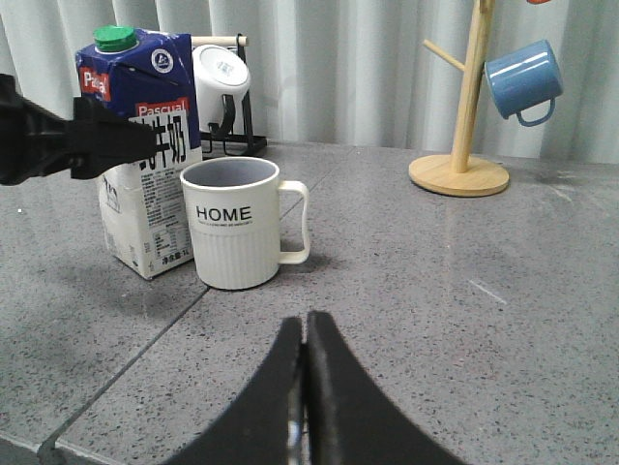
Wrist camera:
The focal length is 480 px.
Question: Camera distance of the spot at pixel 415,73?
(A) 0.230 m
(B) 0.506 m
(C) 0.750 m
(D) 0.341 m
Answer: C

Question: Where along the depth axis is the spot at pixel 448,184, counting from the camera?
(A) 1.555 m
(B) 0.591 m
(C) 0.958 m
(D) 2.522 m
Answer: B

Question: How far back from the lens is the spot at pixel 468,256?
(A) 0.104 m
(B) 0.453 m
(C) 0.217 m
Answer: B

